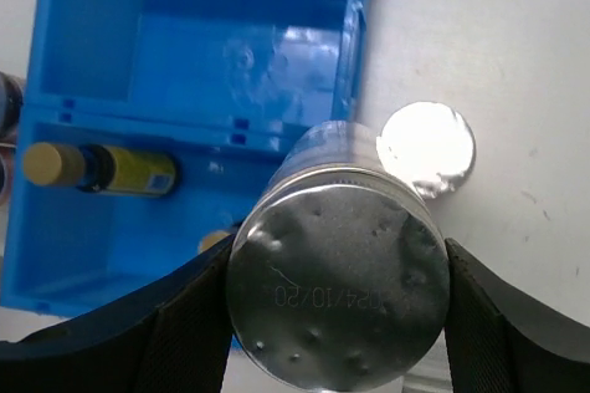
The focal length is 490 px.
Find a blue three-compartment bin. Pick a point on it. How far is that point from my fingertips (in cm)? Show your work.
Where the fingertips would meet: pixel (341, 248), depth ≈ 14.9 cm
Blue three-compartment bin: pixel (200, 31), depth ≈ 45.7 cm
Forward = object depth - fingertip depth = 45.7 - 14.9 = 30.8 cm
Right of the fingertips ≈ -14.6 cm
Down from the fingertips ≈ -17.0 cm
Distance = √(forward² + right² + down²) = √(30.8² + (-14.6)² + (-17.0)²) = 38.1 cm
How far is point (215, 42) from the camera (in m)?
0.456
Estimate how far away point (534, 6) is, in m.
0.423
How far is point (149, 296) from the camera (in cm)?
9.6
